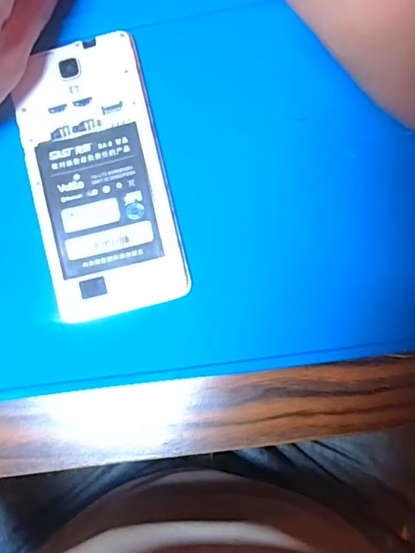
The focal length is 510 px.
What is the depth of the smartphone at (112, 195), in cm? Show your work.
Opposite edges: (62, 46), (127, 313)
Real size across the view ≈ 14.4 cm
Apparent size = √((127 - 62)² + (313 - 46)²) = 275 px
Distance from the camera = focal length × real size / apparent size = 510 × 14.4 / 275 = 26.7 cm
